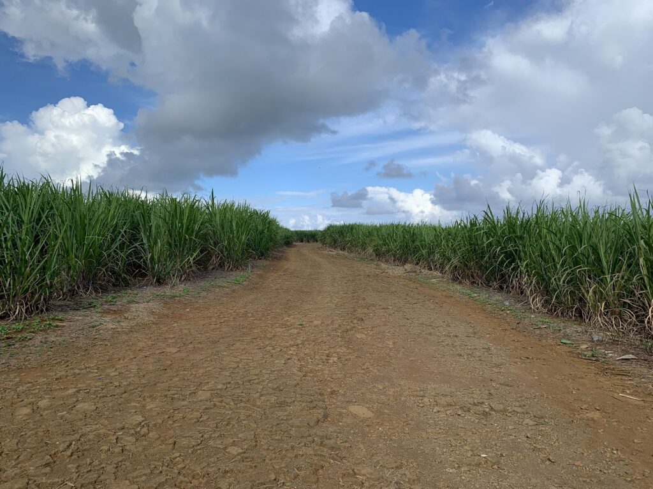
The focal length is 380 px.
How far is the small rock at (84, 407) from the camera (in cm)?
229.1
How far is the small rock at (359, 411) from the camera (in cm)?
238.5
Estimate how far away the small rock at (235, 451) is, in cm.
189.8
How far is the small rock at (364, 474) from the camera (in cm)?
179.2
